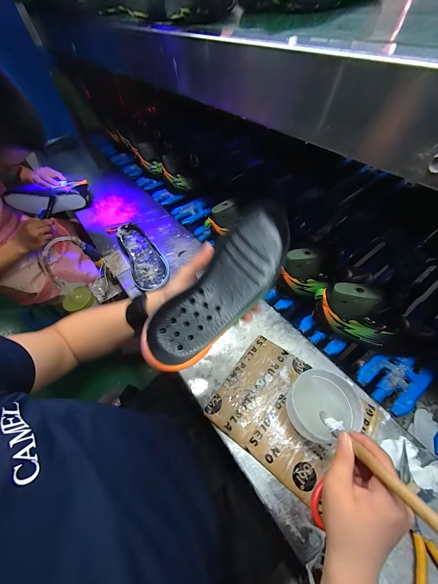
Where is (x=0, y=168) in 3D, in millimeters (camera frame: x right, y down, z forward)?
(-530, -299, 550)

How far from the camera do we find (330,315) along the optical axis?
1.445 feet

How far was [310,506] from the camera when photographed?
31.0cm

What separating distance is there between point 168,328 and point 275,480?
288mm

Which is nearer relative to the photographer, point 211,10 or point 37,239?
point 211,10

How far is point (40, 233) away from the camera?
69.2cm

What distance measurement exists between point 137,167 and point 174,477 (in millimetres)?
1079

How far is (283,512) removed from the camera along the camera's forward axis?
0.318m

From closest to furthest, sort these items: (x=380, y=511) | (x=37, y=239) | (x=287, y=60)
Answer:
(x=380, y=511) → (x=287, y=60) → (x=37, y=239)

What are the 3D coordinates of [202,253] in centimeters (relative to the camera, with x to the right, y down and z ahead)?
(-2.1, -4.9, 28.8)

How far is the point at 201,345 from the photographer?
270mm

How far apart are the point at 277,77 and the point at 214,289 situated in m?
0.406

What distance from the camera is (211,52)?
32.4 cm

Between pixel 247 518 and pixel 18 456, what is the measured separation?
0.436 metres

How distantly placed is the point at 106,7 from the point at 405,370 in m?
1.238

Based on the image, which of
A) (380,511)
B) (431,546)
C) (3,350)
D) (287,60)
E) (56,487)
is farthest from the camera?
(287,60)

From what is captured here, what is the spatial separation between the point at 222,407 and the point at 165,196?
2.445ft

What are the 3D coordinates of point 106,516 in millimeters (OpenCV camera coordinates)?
(-80, 160, 161)

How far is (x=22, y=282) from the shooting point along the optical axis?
0.747 meters

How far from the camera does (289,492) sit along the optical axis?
33.0 centimetres

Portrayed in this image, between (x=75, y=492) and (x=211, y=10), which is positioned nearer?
(x=75, y=492)

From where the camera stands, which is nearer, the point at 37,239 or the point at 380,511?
the point at 380,511

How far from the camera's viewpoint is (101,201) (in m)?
0.776
